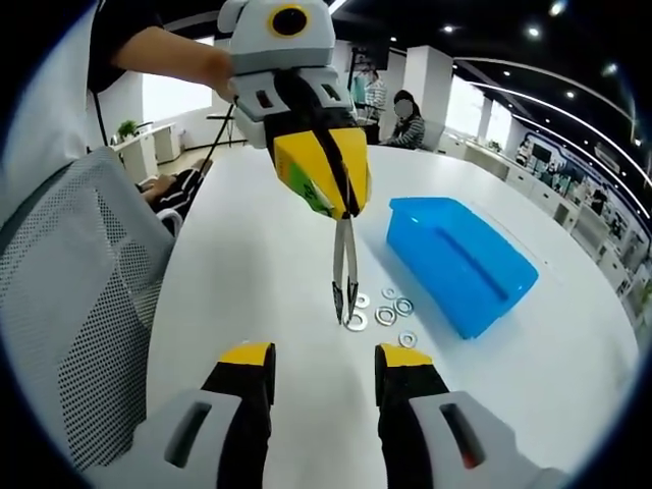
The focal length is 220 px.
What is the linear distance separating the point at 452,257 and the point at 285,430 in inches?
7.04

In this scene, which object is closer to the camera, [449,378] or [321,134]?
[321,134]

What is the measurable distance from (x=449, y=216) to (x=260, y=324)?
27.3 cm

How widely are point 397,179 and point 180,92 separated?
4760mm

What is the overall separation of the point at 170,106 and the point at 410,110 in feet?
14.25

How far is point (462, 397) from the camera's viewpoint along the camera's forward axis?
5.0 centimetres

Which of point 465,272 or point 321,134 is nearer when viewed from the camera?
point 321,134

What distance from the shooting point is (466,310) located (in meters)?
0.15

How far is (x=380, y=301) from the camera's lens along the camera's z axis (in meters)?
0.18

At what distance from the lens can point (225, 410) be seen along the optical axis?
0.05 metres

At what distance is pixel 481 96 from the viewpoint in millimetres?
3358

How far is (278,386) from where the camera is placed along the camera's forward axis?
0.386 ft

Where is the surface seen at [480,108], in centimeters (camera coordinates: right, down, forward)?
(391.4, -361.1, 356.8)

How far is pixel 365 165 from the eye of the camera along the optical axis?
3.91 inches

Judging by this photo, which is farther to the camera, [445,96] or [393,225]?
[445,96]

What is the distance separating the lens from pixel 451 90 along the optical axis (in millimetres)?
3247

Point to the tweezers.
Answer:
(342, 266)

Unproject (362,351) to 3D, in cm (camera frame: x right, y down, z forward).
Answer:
(2.5, 7.6, 14.4)
